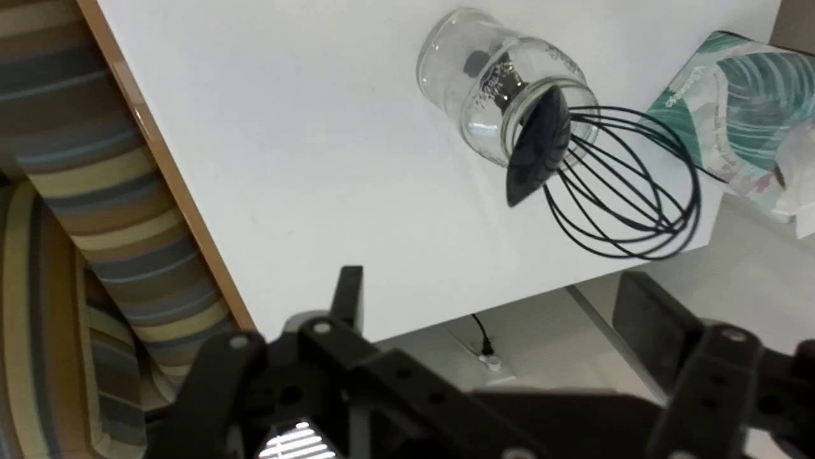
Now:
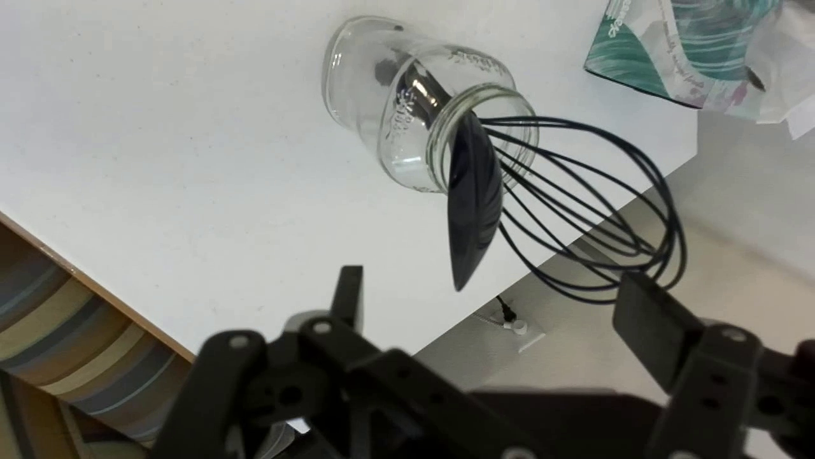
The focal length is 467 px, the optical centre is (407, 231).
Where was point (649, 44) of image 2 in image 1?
[698, 120]
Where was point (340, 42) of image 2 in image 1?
[446, 26]
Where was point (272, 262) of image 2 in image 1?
[317, 195]
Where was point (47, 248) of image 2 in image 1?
[145, 108]
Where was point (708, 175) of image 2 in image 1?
[710, 281]
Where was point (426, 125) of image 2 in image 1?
[508, 99]
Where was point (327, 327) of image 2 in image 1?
on the gripper
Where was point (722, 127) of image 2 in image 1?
[736, 240]
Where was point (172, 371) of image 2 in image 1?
[186, 267]
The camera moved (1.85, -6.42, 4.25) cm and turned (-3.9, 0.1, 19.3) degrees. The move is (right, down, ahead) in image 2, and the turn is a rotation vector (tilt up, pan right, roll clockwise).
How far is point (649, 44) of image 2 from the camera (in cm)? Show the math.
Match in image 1: (698, 120)
Lens distortion: small
Corrected for the turn = (698, 120) rotated by (3.9, -0.1, -19.3) degrees = (645, -6)
Parallax in y = -6 - 44 = -50 px
Pixels from centre = -6 - 231 = -237 px
Depth = (focal length × move down - pixels from centre × move ahead) / parallax = (467 × (-6.42) - (-237) × 4.25) / (-50) = (-2998.14 - (-1007.25)) / (-50) = -1990.89 / (-50) = 39.8 cm
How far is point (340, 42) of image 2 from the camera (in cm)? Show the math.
Match in image 1: (446, 26)
Lens distortion: small
Corrected for the turn = (446, 26) rotated by (3.9, -0.1, -19.3) degrees = (369, -14)
Parallax in y = -14 - 42 = -56 px
Pixels from centre = -14 - 231 = -245 px
Depth = (focal length × move down - pixels from centre × move ahead) / parallax = (467 × (-6.42) - (-245) × 4.25) / (-56) = (-2998.14 - (-1041.25)) / (-56) = -1956.89 / (-56) = 34.9 cm
